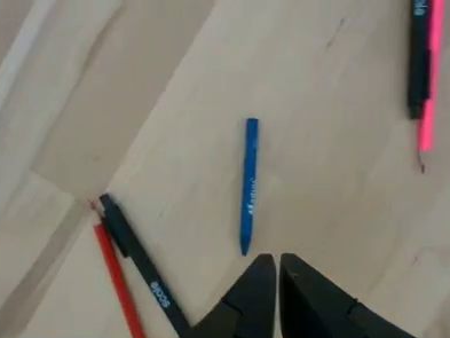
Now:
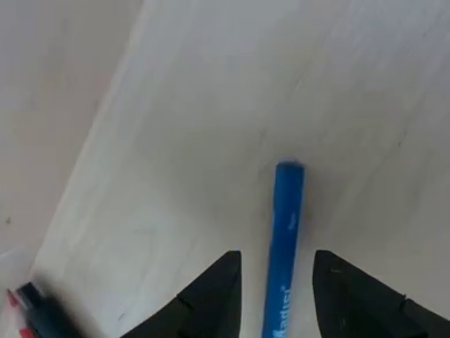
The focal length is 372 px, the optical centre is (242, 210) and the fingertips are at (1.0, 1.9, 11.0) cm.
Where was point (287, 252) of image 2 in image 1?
[252, 161]
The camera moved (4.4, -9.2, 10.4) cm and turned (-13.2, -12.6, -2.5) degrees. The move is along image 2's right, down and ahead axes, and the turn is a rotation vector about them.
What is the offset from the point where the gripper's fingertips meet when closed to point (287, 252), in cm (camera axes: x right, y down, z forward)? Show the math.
Match in image 1: (252, 161)
Lens distortion: small
Corrected for the turn = (252, 161) rotated by (13.2, 12.6, 2.5) degrees = (344, 68)
Disparity in y = 68 - 252 = -184 px
Pixels from centre = 68 - 210 = -142 px
Depth = (focal length * move down - pixels from centre * move ahead) / disparity = (372 * (-9.2) - (-142) * 10.4) / (-184) = (-3422.4 - (-1476.8)) / (-184) = -1945.6 / (-184) = 10.6 cm
Right of the camera = (x - centre x) * depth / focal length = (287 - 242) * 10.6 / 372 = 1.3 cm
Down from the camera = (y - centre y) * depth / focal length = (252 - 210) * 10.6 / 372 = 1.2 cm
From the fingertips = (right, down, depth) - fingertips = (1.3, 1.2, 10.6) - (1.0, 1.9, 11.0) = (0.3, -0.7, -0.4) cm
Is that point where the fingertips would close? yes
